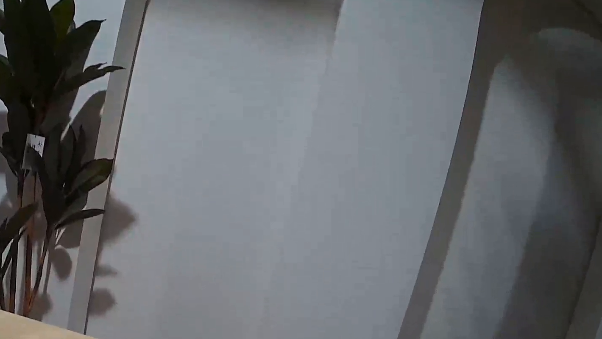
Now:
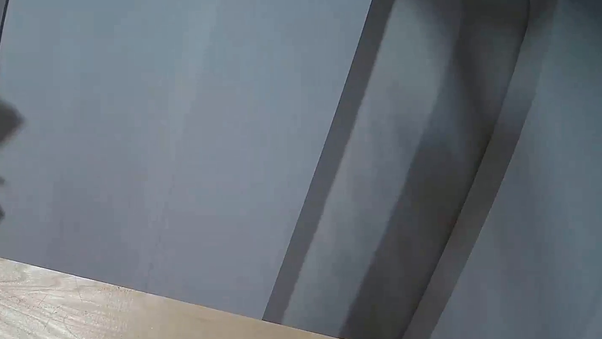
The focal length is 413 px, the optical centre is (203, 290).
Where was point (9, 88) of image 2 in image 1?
[125, 189]
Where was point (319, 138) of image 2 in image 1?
[426, 224]
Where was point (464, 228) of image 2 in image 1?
[586, 312]
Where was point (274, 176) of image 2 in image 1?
[380, 264]
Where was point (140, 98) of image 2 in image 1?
[244, 194]
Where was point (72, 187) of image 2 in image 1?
[179, 277]
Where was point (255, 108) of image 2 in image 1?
[357, 198]
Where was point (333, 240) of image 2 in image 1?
[445, 329]
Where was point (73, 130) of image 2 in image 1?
[181, 225]
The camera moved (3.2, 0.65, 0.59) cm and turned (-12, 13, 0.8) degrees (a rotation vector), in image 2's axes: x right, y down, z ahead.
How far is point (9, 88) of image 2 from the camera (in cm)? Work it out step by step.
Match in image 1: (125, 189)
Lens distortion: too large to triangulate
Depth ≈ 153.4 cm
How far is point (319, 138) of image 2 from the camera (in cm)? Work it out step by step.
Match in image 1: (426, 224)
Lens distortion: too large to triangulate
Depth ≈ 148.7 cm
